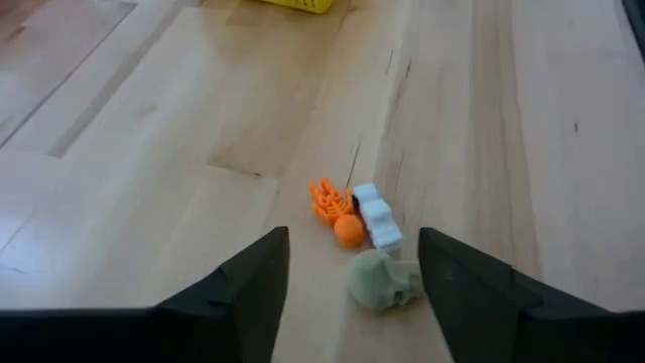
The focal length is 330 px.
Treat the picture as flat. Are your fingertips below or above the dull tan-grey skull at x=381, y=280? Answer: Above
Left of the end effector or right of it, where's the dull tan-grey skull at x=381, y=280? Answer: Right
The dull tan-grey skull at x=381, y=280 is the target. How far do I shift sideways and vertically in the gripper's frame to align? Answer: 11 mm to the right, then 22 mm down
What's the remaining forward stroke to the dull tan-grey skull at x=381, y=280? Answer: 8 mm
